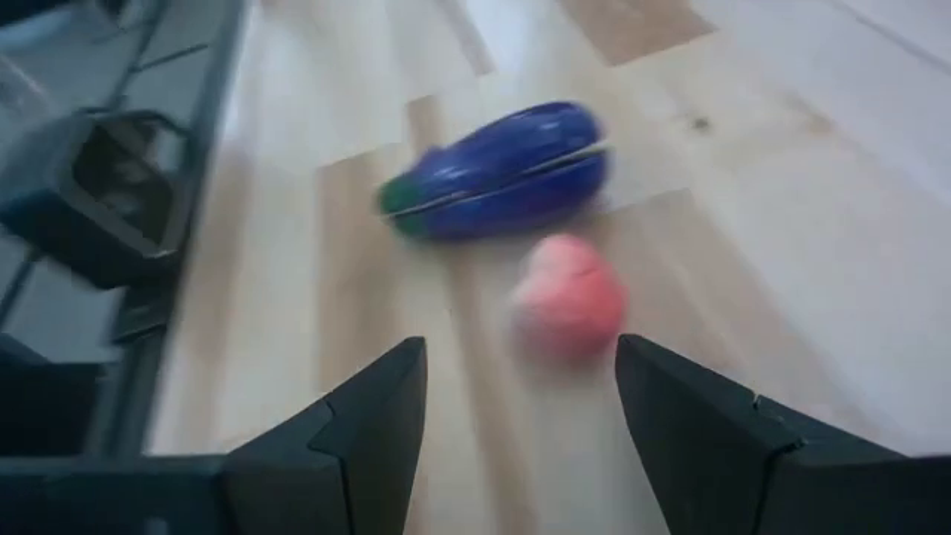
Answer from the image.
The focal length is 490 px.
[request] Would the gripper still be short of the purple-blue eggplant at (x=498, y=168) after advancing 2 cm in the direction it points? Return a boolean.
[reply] true
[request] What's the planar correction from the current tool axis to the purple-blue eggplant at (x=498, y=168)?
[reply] 0.5 cm left and 3.4 cm up
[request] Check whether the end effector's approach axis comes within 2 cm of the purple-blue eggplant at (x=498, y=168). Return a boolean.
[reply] false
